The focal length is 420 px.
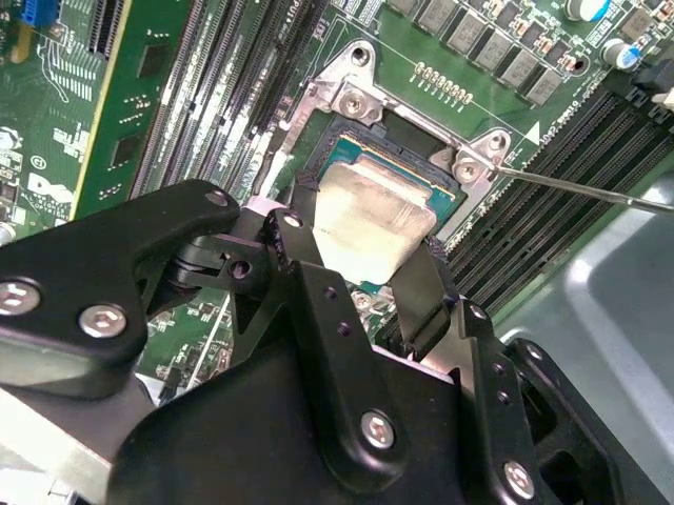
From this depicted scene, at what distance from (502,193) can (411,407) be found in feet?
0.34

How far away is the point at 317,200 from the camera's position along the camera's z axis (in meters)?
0.14

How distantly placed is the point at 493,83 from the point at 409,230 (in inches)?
2.16

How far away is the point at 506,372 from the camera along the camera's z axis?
94mm

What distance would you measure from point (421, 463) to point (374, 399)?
0.047ft

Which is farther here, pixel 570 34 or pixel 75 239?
pixel 570 34

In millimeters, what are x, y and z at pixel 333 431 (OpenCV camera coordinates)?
(0, 26, 60)

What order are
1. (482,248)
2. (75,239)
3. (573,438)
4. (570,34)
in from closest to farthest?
1. (75,239)
2. (573,438)
3. (570,34)
4. (482,248)

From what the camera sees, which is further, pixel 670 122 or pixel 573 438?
pixel 670 122

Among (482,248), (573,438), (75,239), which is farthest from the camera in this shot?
(482,248)

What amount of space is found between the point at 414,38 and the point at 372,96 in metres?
0.02

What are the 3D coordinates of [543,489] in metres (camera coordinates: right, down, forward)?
(0.035, 0.040, 0.069)

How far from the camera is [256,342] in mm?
94

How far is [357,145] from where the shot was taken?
134 millimetres

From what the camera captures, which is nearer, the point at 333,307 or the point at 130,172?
the point at 333,307

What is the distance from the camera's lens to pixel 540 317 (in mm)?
179

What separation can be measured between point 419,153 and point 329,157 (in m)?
0.03

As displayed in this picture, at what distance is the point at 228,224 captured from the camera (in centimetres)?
10.3

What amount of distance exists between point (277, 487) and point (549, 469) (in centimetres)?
7.0

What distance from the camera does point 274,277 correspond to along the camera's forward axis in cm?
9.8

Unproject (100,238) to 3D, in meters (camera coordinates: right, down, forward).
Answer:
(-0.042, -0.002, 0.074)

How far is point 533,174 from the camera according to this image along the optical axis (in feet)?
0.49

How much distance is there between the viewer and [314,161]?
14.5 centimetres
